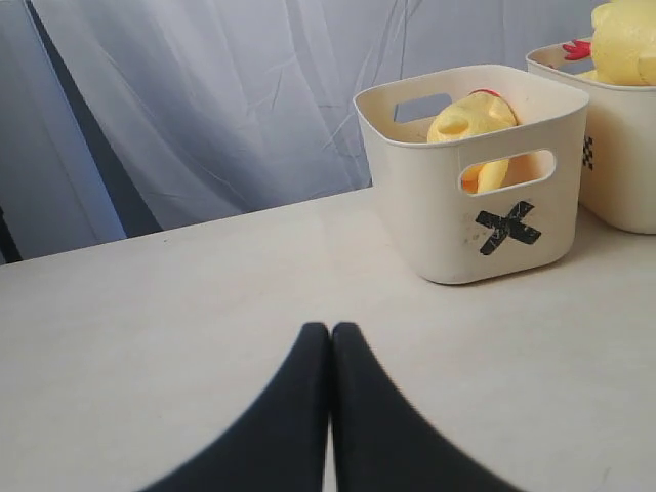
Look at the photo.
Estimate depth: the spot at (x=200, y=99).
Roughly 82.2 cm.
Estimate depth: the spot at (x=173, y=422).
Roughly 38.2 cm.
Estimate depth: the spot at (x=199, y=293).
Roughly 53.7 cm.
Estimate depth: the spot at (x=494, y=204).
Roughly 41.9 cm.
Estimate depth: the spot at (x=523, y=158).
Roughly 51.8 cm.
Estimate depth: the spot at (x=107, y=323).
Roughly 52.0 cm.
